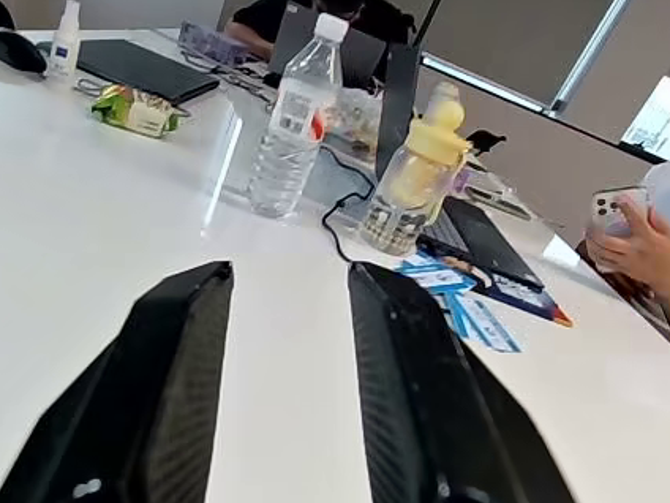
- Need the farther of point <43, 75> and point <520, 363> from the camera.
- point <43, 75>
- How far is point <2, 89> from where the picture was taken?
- 58.1 centimeters
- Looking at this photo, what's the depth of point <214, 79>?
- 106.1 centimeters
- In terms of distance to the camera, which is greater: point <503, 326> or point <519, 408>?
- point <503, 326>
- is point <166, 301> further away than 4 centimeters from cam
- yes
